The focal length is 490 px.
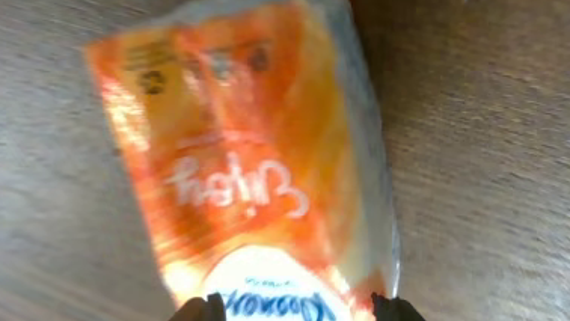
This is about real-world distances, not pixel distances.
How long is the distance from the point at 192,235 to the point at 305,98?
0.127 feet

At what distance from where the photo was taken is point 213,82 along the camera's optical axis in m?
0.090

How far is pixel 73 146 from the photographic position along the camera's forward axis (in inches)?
5.64

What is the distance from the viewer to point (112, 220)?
0.491 feet

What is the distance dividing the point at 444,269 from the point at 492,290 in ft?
0.040

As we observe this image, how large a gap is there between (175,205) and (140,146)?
0.046 feet

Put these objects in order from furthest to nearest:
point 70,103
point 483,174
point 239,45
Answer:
point 70,103 → point 483,174 → point 239,45

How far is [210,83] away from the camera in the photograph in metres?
0.090

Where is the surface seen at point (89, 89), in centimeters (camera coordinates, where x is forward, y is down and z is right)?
(13.4, -1.9, -5.3)

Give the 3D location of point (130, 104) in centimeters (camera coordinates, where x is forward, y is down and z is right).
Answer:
(9.8, -1.1, -3.1)

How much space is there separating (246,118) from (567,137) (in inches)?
2.62

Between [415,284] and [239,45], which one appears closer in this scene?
[239,45]

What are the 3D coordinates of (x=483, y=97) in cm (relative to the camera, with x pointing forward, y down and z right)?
(10.2, -1.3, 4.2)

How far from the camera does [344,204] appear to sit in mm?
95

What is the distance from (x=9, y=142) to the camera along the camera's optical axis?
0.495 ft

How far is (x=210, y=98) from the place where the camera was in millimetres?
91

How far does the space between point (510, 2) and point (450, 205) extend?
0.152ft

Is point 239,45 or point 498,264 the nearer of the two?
point 239,45

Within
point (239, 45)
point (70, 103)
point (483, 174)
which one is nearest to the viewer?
point (239, 45)

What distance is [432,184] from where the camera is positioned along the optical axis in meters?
0.113

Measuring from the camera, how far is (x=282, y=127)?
0.090 meters

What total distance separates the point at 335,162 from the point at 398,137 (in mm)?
26

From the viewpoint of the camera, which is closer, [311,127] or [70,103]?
[311,127]
